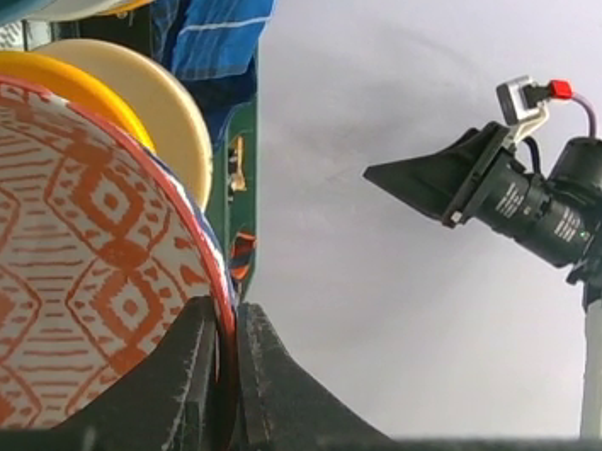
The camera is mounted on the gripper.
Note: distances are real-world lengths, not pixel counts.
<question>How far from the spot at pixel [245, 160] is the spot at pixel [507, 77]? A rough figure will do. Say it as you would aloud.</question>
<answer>three hundred twenty millimetres</answer>
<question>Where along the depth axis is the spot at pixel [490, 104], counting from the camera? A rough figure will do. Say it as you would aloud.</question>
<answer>eight hundred seven millimetres</answer>
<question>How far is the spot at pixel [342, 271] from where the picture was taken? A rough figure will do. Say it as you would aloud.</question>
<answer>eight hundred seventy-four millimetres</answer>
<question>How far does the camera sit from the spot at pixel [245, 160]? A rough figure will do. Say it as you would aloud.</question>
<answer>eight hundred twenty-one millimetres</answer>
